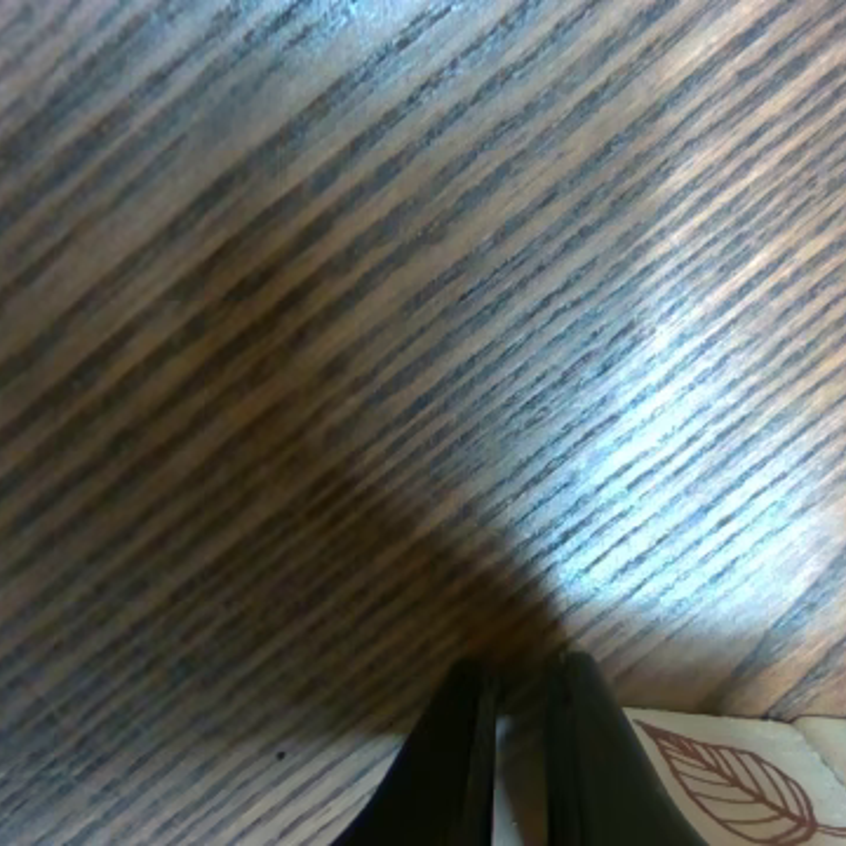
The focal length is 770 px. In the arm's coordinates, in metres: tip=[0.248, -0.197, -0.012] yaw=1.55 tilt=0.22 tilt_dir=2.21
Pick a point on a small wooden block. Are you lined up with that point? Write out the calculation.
Small wooden block: pixel (757, 795)
Where the gripper would land: (498, 688)
Gap right in the picture ≈ 0.028 m
Gap up in the picture ≈ -0.007 m
Picture right, in the arm's axes = (cos(yaw), sin(yaw)) = (cos(1.55), sin(1.55)) = (0.021, 1.000)
Picture up, in the arm's axes = (-sin(yaw), cos(yaw)) = (-1.000, 0.021)
Move = gap right × picture right + gap up × picture up = 0.028 × (0.021, 1.000) + (-0.007) × (-1.000, 0.021) = (0.008, 0.028) m
New position = tip + move = (0.248, -0.197) + (0.008, 0.028) = (0.256, -0.169) m
Length of the move = √(0.008² + 0.028²) = 0.029 m
Lined up (within 0.02 m)? 0.029 ≥ 0.02, so no
